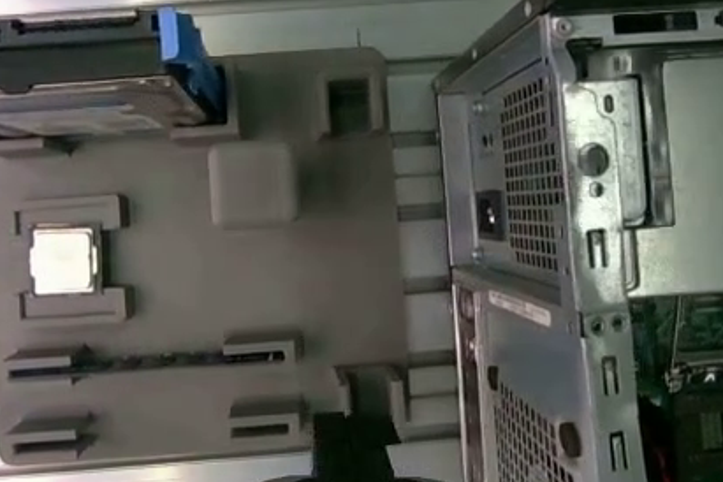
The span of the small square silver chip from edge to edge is 36 mm.
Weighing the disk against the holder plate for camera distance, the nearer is the disk.
